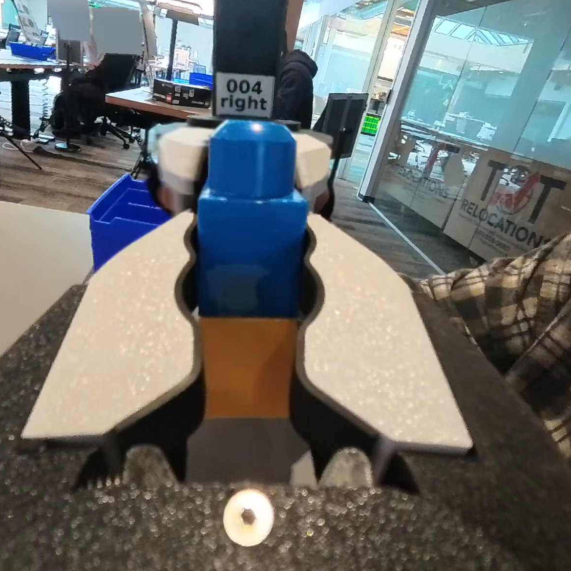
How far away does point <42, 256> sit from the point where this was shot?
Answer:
Its depth is about 53.8 centimeters.
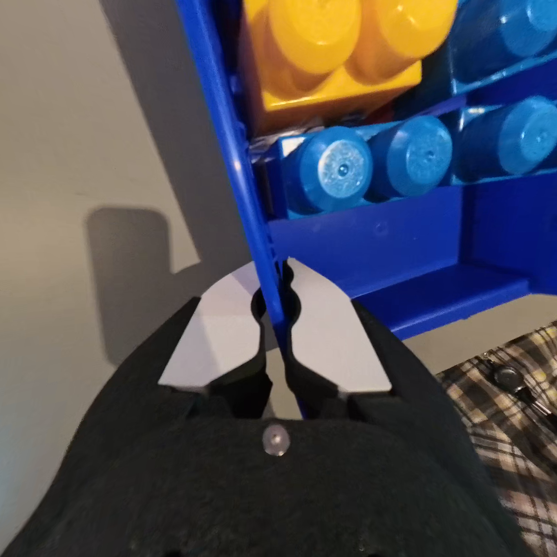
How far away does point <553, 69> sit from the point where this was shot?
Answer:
Its depth is about 13.4 centimeters.
